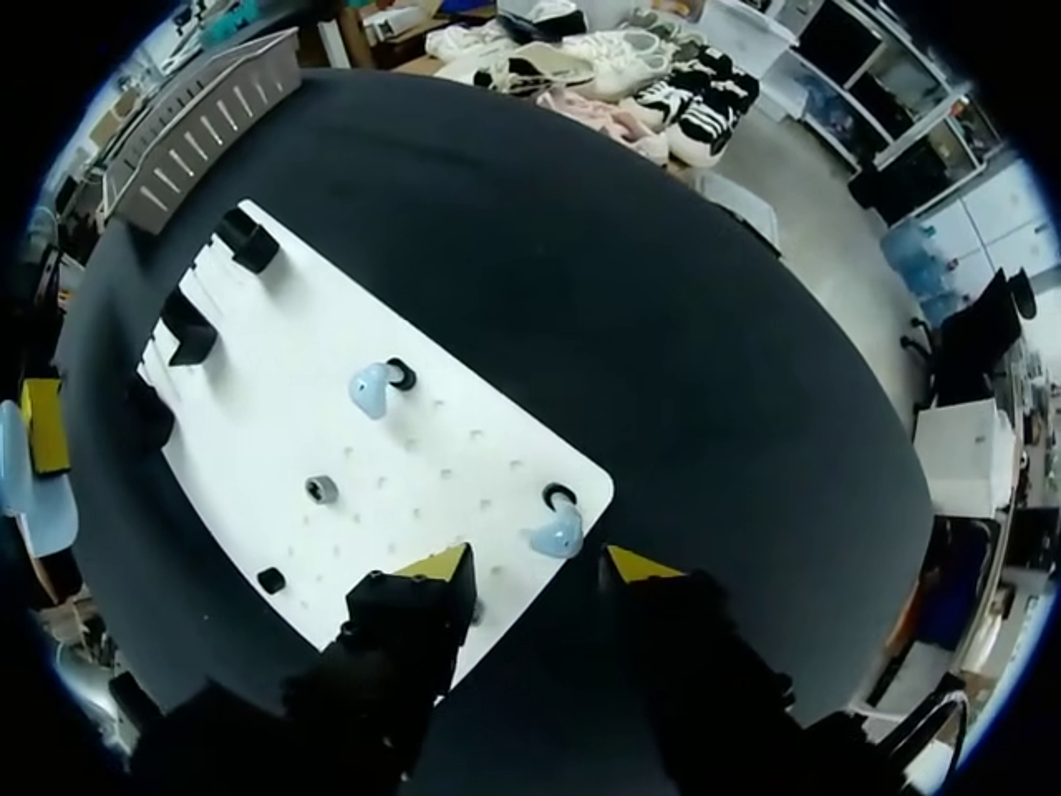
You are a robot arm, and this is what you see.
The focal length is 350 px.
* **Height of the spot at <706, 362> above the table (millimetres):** 0
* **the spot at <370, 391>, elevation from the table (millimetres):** 39
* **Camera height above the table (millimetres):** 147
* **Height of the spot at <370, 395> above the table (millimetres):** 39
